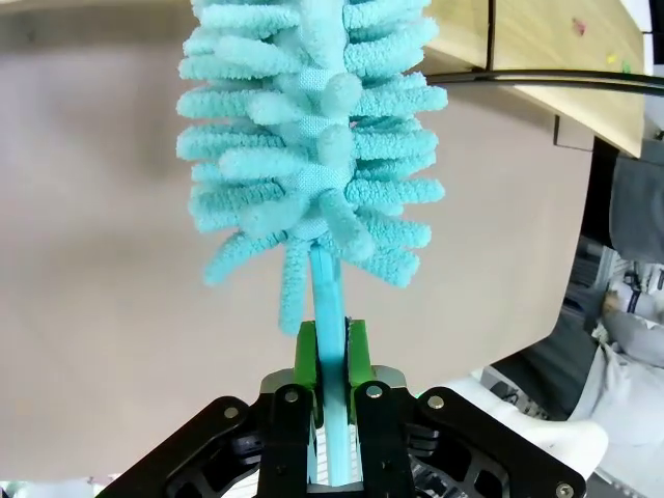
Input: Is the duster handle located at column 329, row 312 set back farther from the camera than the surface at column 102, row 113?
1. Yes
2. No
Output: 2
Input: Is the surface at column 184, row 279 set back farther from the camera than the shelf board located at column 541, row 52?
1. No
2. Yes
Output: 2
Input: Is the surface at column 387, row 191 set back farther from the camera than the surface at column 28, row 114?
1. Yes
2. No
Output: 2
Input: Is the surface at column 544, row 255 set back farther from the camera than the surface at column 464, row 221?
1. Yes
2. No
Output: 1
